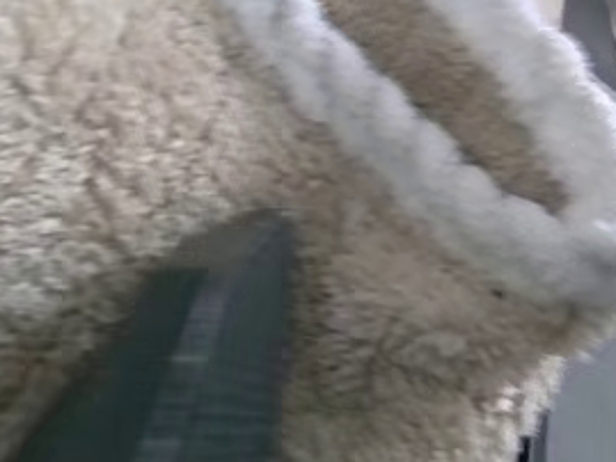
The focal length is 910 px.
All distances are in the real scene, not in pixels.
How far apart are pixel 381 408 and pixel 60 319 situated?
0.117 ft

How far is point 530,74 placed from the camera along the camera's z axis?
0.103 m

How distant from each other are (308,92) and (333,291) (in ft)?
0.079

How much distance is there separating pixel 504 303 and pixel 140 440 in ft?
0.158

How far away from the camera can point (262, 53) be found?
4.21 inches

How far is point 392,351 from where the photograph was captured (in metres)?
0.101

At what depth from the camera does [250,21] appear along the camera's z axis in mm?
107

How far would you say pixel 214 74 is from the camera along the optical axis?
105 mm

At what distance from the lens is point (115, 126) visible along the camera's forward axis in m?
0.097

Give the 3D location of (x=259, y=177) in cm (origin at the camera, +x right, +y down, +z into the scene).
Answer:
(-0.5, -0.6, 10.5)

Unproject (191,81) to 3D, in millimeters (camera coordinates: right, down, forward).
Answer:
(-13, -17, 103)

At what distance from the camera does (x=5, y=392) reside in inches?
3.42

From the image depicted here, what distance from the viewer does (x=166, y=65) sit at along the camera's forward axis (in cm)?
10.2

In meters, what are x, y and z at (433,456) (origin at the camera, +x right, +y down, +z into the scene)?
(0.014, 0.025, 0.100)

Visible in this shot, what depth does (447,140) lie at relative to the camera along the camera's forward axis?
10.4cm
